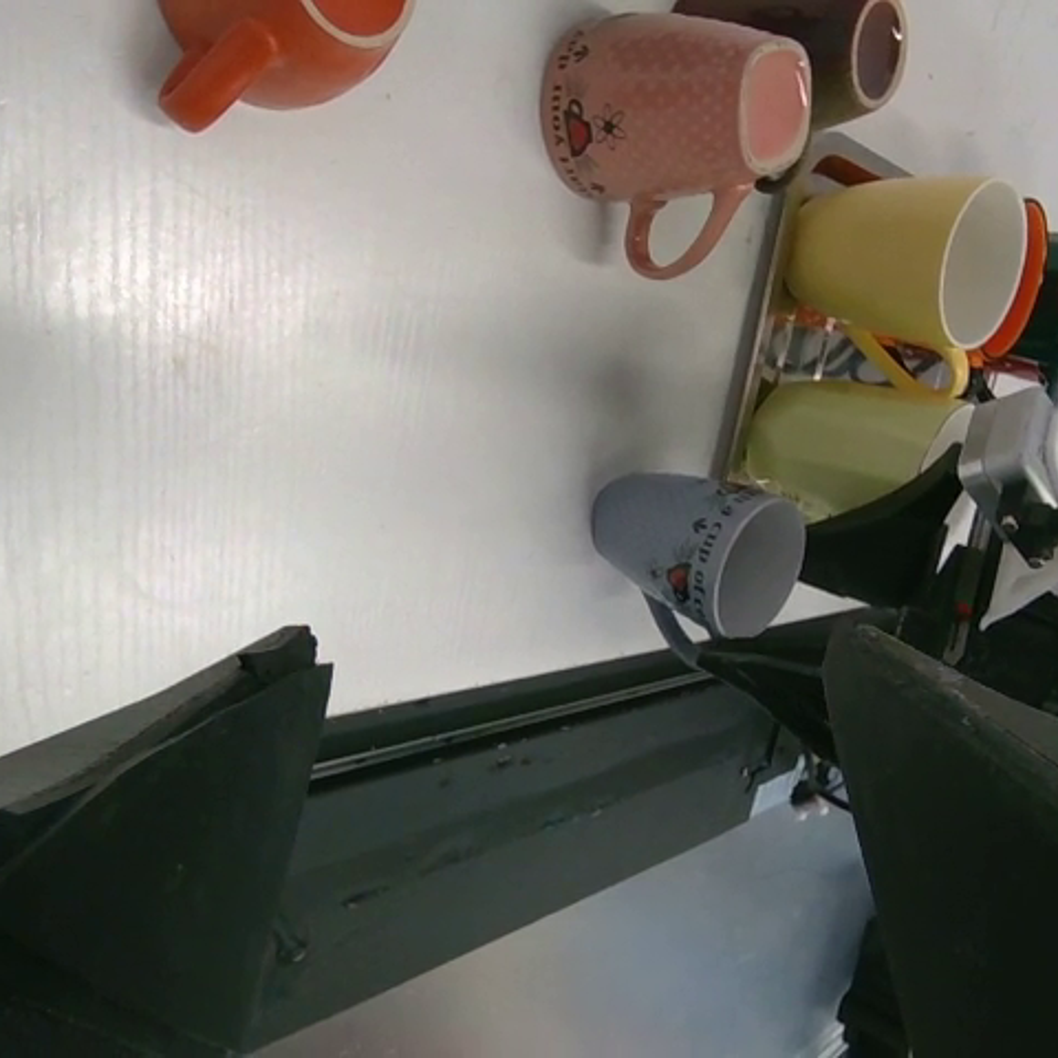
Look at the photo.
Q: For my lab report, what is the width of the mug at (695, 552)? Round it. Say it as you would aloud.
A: Six centimetres
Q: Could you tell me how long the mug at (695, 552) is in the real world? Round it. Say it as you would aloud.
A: Ten centimetres
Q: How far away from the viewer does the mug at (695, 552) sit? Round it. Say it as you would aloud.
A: Thirty-eight centimetres
